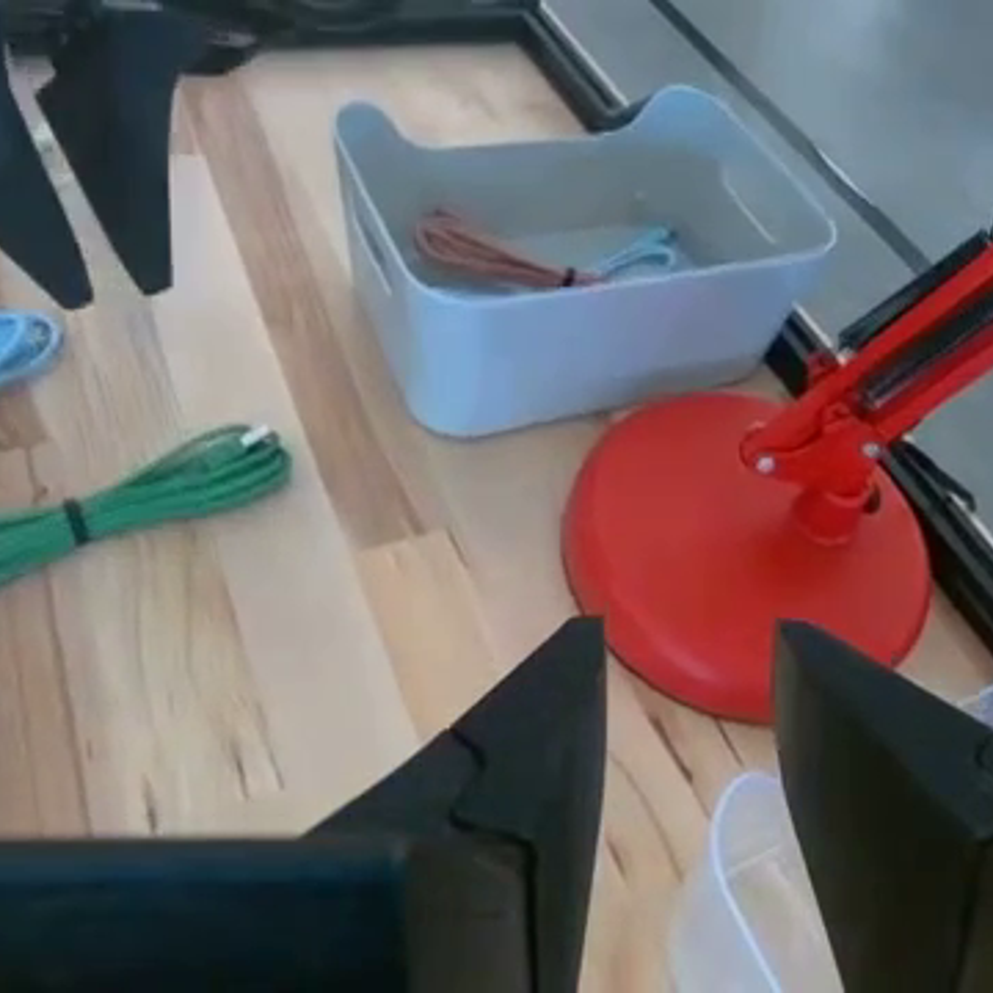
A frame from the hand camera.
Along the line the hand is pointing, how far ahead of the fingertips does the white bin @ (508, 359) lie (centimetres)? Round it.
The white bin @ (508, 359): 25 cm.
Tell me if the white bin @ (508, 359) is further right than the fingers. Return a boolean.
false
